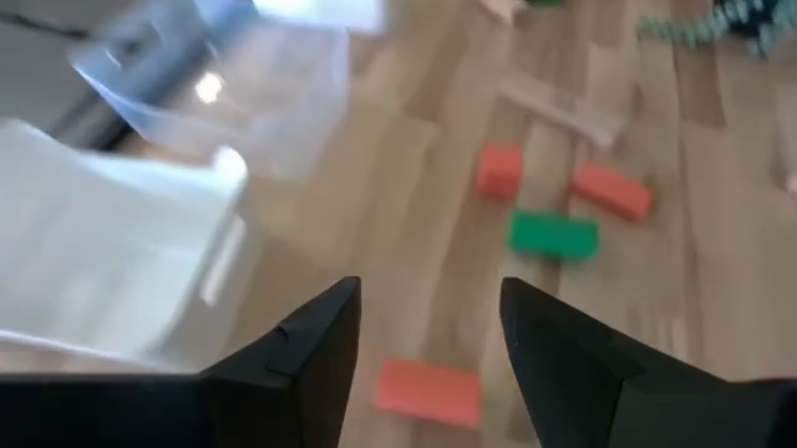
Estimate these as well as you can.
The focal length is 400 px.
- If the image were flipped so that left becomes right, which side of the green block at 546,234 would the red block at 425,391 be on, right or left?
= right
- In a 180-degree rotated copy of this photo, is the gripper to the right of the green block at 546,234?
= yes
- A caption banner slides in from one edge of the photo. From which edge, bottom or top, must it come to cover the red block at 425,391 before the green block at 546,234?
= bottom
